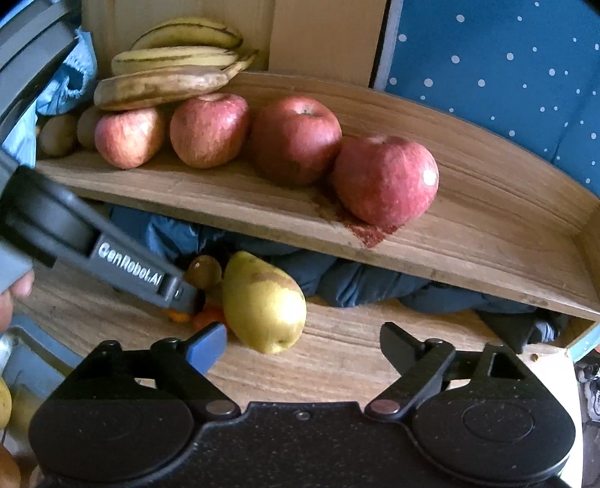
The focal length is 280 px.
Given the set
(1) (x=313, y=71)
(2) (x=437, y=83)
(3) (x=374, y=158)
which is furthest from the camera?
(1) (x=313, y=71)

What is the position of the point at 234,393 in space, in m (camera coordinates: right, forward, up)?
(-0.046, 0.165, -0.089)

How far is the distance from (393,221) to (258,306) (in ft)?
0.321

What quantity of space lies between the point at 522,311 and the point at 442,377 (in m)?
0.198

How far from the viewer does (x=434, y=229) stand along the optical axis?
0.632 ft

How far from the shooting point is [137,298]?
7.86 inches

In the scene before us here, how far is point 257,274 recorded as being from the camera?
6.75 inches

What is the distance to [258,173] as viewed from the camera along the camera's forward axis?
0.210 m

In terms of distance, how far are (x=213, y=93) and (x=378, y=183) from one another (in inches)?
5.91

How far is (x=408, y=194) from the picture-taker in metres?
0.153

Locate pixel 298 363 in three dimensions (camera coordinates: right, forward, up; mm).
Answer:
(-3, 185, -73)

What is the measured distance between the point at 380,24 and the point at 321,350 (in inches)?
10.10

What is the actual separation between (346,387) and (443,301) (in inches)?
4.18

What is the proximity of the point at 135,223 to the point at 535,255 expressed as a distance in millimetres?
346

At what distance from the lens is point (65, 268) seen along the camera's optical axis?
0.203m

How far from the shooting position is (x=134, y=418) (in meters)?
0.045

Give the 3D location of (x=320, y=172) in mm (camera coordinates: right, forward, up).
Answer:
(12, 185, 59)

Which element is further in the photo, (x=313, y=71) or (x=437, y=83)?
(x=313, y=71)

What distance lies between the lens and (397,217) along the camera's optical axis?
16.5 cm

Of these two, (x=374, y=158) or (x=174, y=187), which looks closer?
(x=374, y=158)

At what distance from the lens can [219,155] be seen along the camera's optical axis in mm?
192

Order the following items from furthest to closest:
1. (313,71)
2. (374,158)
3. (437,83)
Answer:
(313,71)
(437,83)
(374,158)
